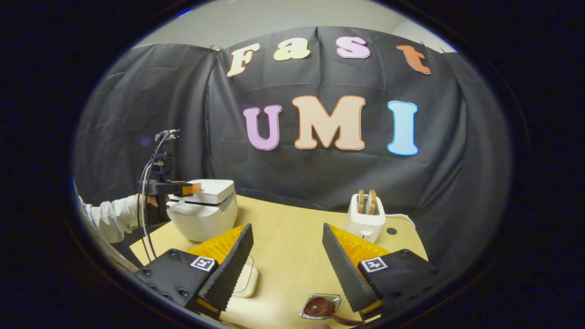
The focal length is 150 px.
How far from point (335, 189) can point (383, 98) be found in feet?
1.95

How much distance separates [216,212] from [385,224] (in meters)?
0.73

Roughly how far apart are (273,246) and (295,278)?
16.8cm

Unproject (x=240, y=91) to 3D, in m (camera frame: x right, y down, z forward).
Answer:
(-0.344, -0.573, 0.793)

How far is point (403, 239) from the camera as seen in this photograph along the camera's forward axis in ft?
1.40

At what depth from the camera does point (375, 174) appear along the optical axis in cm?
64.5

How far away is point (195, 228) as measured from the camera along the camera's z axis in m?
0.37

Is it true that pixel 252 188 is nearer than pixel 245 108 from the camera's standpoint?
No

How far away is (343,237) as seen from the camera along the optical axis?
0.12m

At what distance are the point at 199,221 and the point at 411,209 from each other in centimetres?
98.8

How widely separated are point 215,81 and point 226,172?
31.88 inches

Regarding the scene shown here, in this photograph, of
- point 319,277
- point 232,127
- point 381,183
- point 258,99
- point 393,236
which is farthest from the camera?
point 232,127

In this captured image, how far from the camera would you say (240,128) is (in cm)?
88.1

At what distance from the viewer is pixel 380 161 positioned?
2.031 feet

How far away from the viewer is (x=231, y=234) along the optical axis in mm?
116

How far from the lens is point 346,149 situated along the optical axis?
674mm

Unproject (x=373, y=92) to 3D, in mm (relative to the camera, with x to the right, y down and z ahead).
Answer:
(377, -406, 523)

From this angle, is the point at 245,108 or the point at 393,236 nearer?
the point at 393,236

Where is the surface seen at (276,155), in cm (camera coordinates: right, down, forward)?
(-9.4, -8.5, 83.8)

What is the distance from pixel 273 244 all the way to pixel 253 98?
874mm

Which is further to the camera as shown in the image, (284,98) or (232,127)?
(232,127)

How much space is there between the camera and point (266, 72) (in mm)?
685

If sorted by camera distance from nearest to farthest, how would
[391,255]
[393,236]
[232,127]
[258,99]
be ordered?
[391,255] → [393,236] → [258,99] → [232,127]
